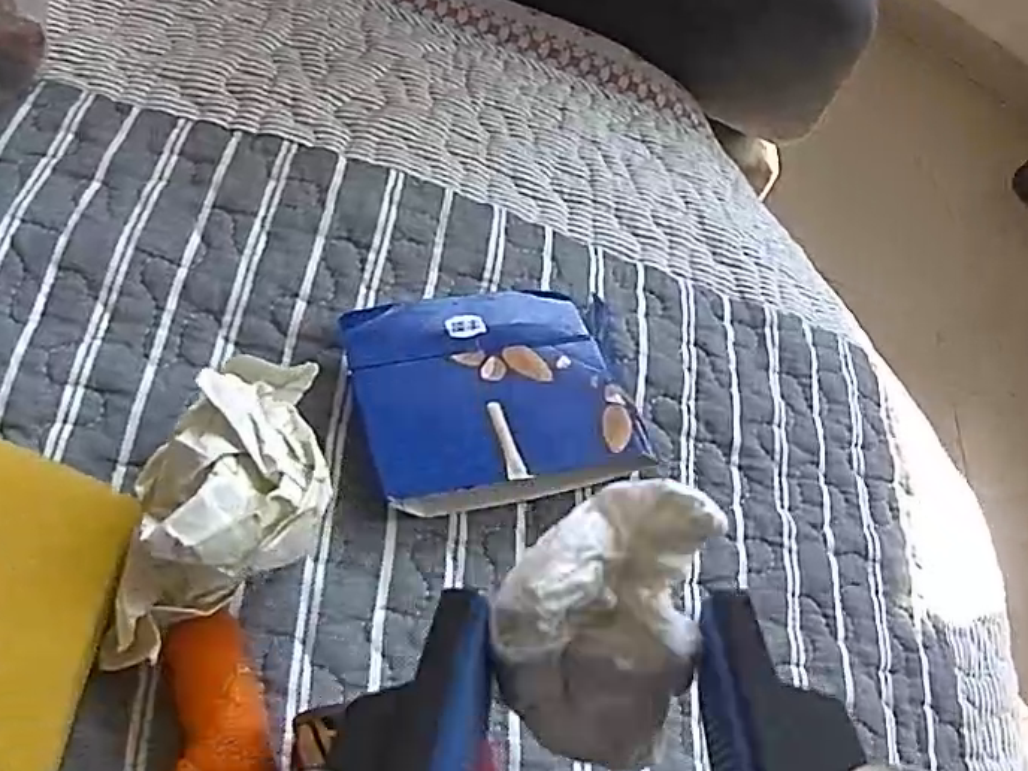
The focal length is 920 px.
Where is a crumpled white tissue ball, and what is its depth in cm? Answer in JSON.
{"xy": [604, 623], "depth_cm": 11.7}
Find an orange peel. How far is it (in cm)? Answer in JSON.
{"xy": [215, 720], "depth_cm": 20.0}
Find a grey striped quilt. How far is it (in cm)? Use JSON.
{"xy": [156, 242], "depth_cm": 27.7}
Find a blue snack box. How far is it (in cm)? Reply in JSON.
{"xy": [484, 422], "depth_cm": 28.6}
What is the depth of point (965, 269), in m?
1.088
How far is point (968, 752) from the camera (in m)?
0.319
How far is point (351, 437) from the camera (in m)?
0.283
